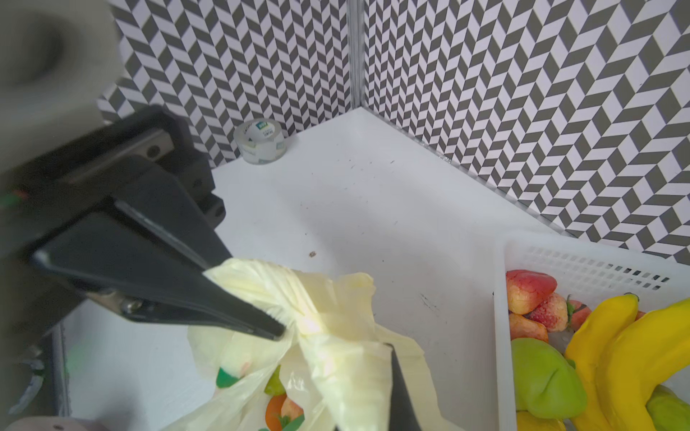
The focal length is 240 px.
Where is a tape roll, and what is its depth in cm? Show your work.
Position in the image: (257, 137)
Opposite edges: (238, 147), (283, 135)
Apparent size = √((283 - 238)² + (147 - 135)²) = 47 px
True size ≈ 10.2 cm
Distance = focal length · true size / apparent size = 240 · 10.2 / 47 = 52.1 cm
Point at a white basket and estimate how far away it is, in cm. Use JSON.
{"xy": [595, 271], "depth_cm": 30.4}
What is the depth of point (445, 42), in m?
0.479
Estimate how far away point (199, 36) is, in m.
0.460
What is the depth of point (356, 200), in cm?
50.1
